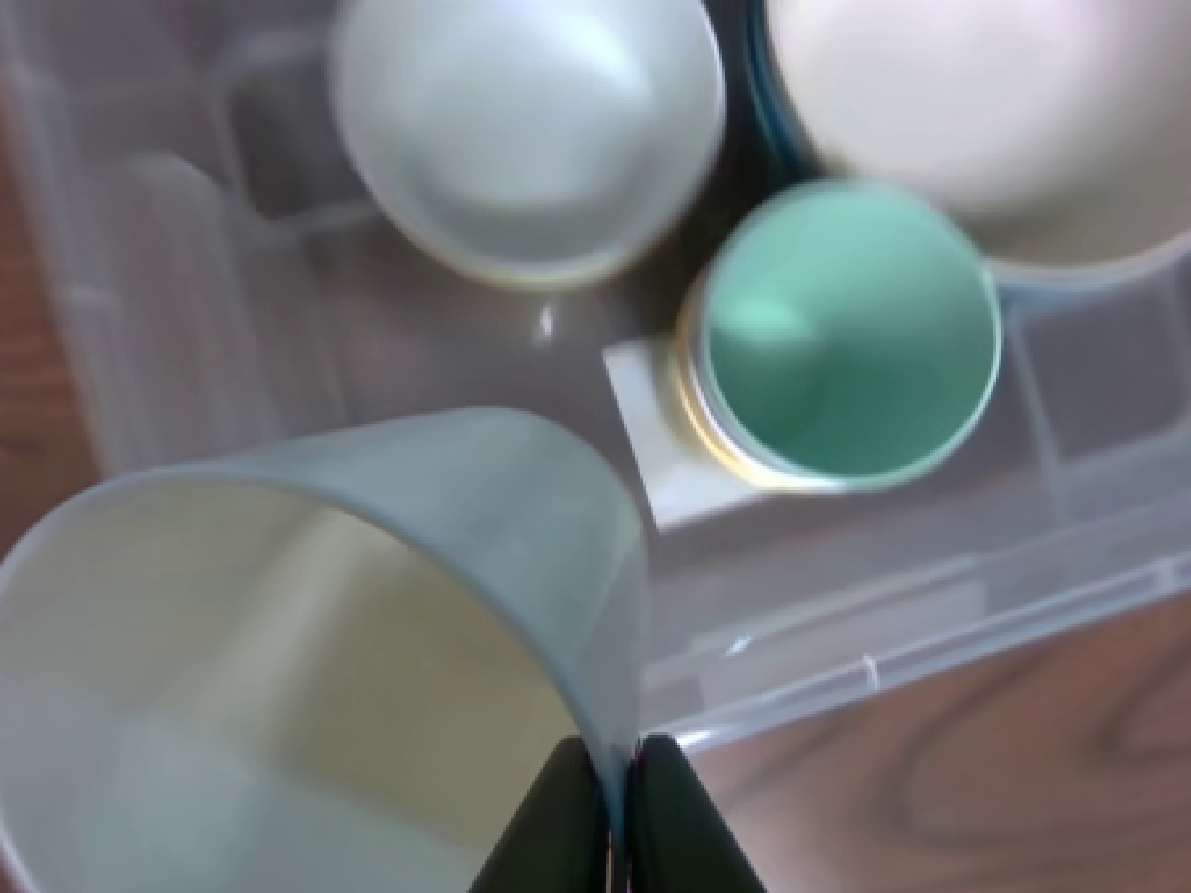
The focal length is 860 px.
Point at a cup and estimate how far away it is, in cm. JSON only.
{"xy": [841, 325], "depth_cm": 27.6}
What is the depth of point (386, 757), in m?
0.15
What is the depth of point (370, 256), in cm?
32.5
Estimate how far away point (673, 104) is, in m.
0.29
